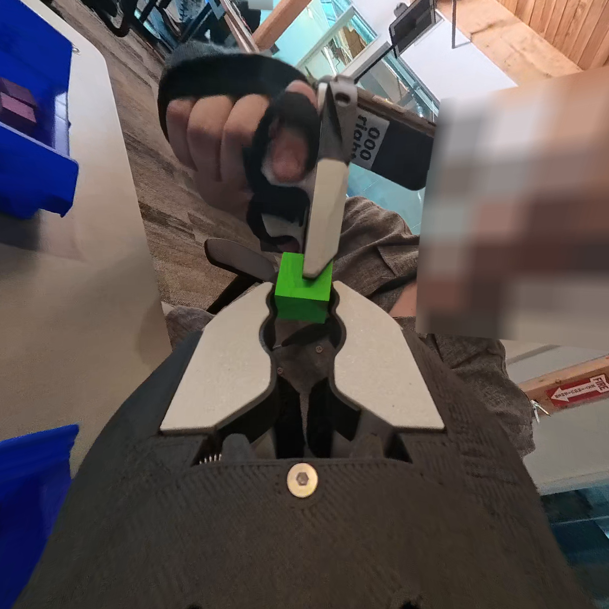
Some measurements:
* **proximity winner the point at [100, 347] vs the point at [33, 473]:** The point at [33, 473].
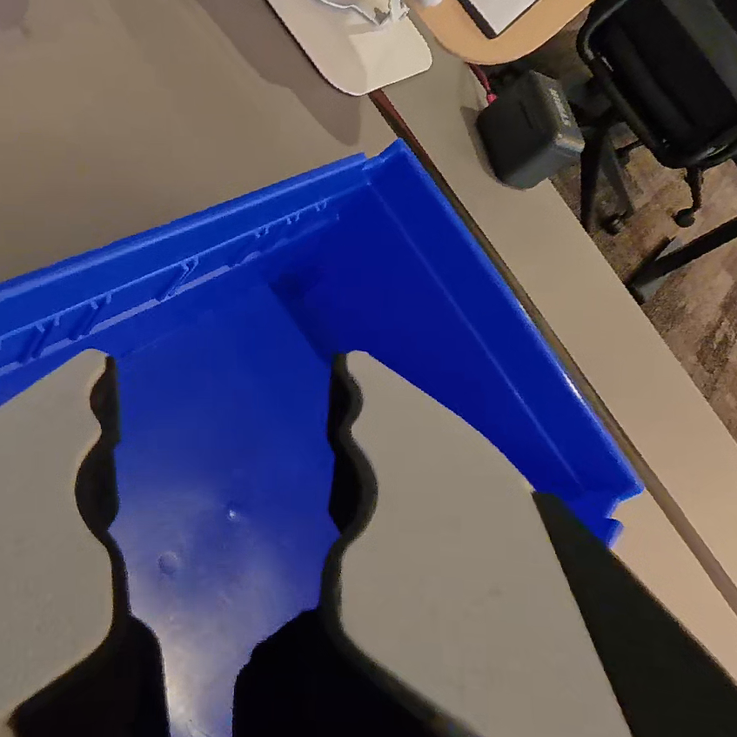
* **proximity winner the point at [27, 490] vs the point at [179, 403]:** The point at [27, 490].
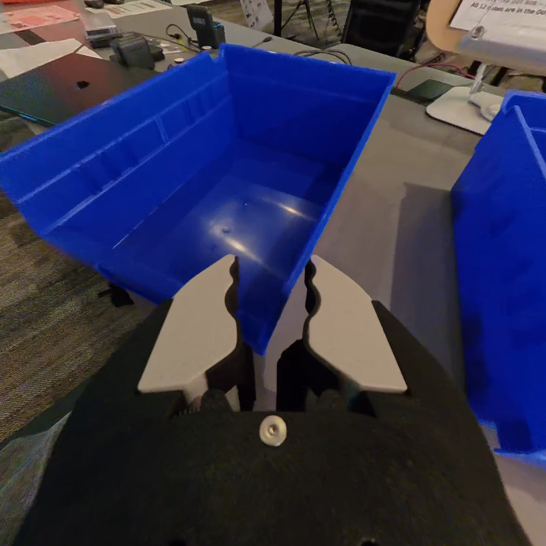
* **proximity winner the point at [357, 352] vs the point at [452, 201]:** The point at [357, 352].
